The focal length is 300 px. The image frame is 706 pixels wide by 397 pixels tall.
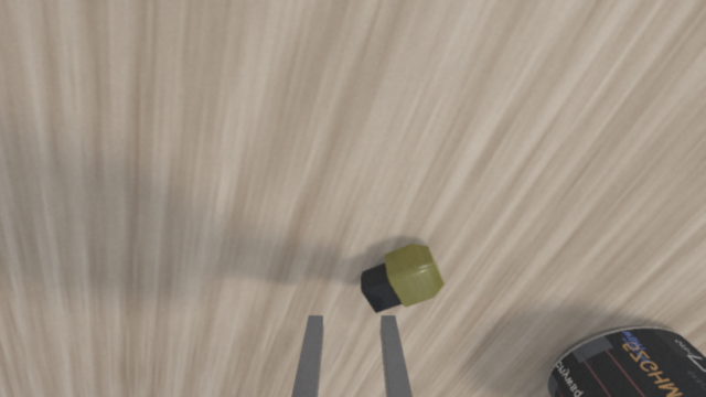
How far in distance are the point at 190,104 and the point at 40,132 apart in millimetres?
58

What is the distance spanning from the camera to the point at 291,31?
95mm

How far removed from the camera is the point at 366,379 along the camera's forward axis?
0.180m

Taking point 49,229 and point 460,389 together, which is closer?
point 49,229

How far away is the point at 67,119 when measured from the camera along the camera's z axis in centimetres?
10.8

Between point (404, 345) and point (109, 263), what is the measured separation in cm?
15.1

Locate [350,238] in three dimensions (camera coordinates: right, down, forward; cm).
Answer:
(-0.1, 1.8, 13.2)

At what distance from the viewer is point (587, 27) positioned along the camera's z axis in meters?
0.095

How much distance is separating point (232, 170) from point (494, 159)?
10.1 centimetres

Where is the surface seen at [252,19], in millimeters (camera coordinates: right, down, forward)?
(-31, -56, 94)

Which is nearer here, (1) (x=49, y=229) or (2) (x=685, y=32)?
(2) (x=685, y=32)

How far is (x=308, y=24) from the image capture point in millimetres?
95

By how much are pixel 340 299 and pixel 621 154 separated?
131 millimetres

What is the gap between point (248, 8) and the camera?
0.093 metres

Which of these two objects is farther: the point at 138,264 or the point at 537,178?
the point at 138,264

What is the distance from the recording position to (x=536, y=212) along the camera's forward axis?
12.6 centimetres

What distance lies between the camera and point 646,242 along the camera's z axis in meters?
0.133
